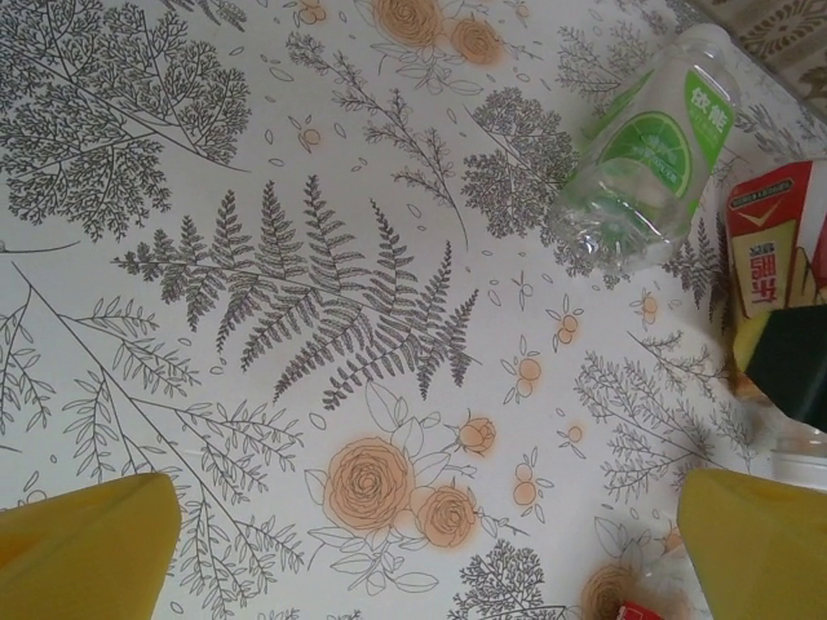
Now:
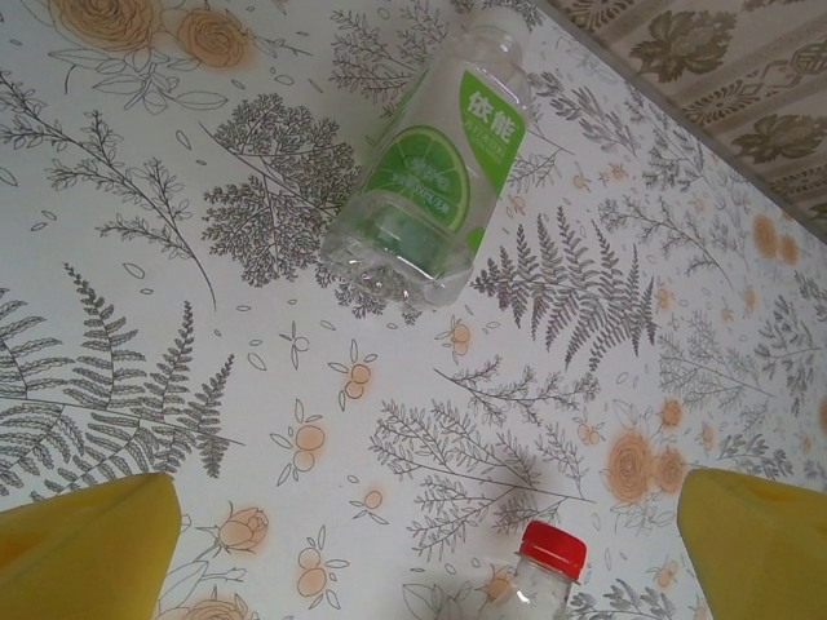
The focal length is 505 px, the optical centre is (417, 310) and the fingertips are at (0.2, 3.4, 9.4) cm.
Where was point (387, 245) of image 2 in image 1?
[627, 202]
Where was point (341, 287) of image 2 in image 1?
[558, 248]
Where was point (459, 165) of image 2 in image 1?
[684, 145]
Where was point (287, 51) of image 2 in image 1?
[526, 55]
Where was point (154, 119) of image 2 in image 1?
[433, 98]
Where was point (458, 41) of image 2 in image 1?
[675, 48]
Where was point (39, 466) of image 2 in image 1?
[344, 349]
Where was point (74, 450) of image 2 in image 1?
[366, 341]
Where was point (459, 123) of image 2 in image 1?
[684, 111]
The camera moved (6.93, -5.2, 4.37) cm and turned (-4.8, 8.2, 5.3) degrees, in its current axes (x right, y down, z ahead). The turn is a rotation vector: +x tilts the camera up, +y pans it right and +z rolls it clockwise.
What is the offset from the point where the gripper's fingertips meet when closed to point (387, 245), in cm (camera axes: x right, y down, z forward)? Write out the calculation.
In image 1: (627, 202)
Lens distortion: small
Without the rotation = (627, 202) rotated by (4.8, -8.2, -5.3) degrees = (538, 148)
Disparity in x = 538 - 387 = 151 px
Pixels from centre = 538 - 417 = 121 px
Depth = (focal length · move right - pixels from centre · move ahead) / disparity = (505 · 6.93 - 121 · 4.37) / 151 = (3499.65 - 528.77) / 151 = 2970.88 / 151 = 19.7 cm
Right of the camera = (x - centre x) · depth / focal length = (387 - 417) · 19.7 / 505 = -1.2 cm
Down from the camera = (y - centre y) · depth / focal length = (245 - 310) · 19.7 / 505 = -2.5 cm
Offset = (right, down, depth) - fingertips = (-1.2, -2.5, 19.7) - (0.2, 3.4, 9.4) = (-1.4, -5.9, 10.3) cm
Would closing now pinch that exact spot? no
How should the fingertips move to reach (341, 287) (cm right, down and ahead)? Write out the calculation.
In image 1: (558, 248)
Lens distortion: small
Without the rotation = (558, 248) rotated by (4.8, -8.2, -5.3) degrees = (476, 198)
Disparity in x = 476 - 341 = 135 px
Pixels from centre = 476 - 417 = 59 px
Depth = (focal length · move right - pixels from centre · move ahead) / disparity = (505 · 6.93 - 59 · 4.37) / 135 = (3499.65 - 257.83) / 135 = 3241.82 / 135 = 24.0 cm
Right of the camera = (x - centre x) · depth / focal length = (341 - 417) · 24.0 / 505 = -3.6 cm
Down from the camera = (y - centre y) · depth / focal length = (287 - 310) · 24.0 / 505 = -1.1 cm
Offset = (right, down, depth) - fingertips = (-3.6, -1.1, 24.0) - (0.2, 3.4, 9.4) = (-3.8, -4.5, 14.6) cm
Would closing now pinch that exact spot? no
